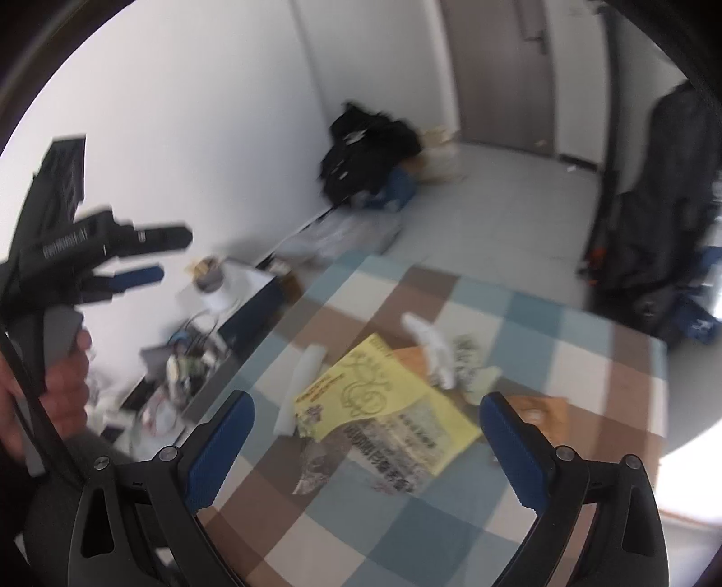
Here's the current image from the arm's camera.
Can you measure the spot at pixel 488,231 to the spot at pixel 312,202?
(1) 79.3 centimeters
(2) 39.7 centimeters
(1) 79.3 centimeters
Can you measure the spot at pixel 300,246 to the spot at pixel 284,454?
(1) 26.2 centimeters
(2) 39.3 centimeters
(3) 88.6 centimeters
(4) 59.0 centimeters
(3) 88.6 centimeters
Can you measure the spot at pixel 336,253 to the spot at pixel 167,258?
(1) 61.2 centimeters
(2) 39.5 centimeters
(1) 61.2 centimeters
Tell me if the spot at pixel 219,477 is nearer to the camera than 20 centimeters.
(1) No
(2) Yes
(2) Yes
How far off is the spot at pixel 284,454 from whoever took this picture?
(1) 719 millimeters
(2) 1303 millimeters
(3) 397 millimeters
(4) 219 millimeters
(4) 219 millimeters
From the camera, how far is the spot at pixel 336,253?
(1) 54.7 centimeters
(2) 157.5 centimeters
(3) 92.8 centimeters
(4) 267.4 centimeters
(3) 92.8 centimeters
